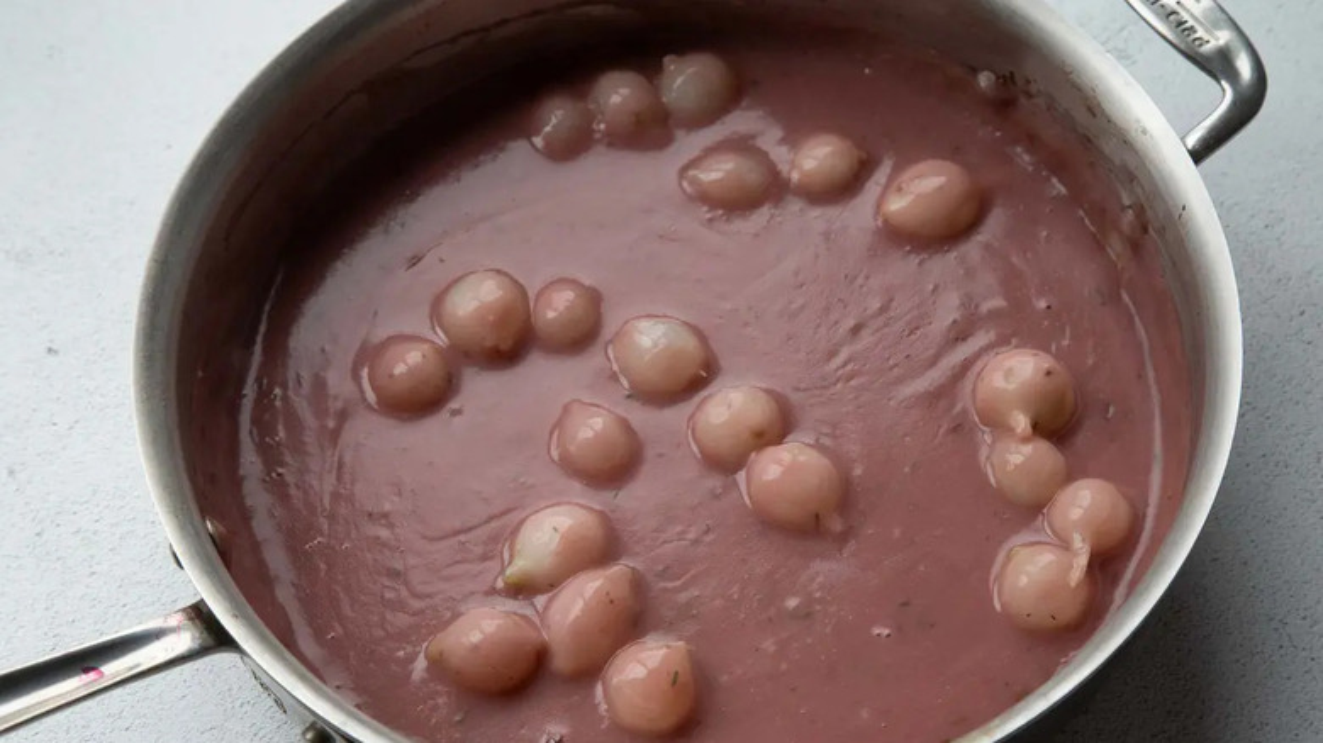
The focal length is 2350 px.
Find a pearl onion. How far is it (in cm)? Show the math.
Pixel: (487, 650)
Edges: (424, 652), (545, 645)
Span in the image = √((545 - 424)² + (652 - 645)²) = 121 px
Actual span ≈ 2.8 cm
Distance from the camera = focal length × actual span / span in the image = 2350 × 2.8 / 121 = 54.4 cm
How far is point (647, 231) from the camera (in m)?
0.618
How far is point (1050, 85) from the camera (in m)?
0.608
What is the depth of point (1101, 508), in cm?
55.8
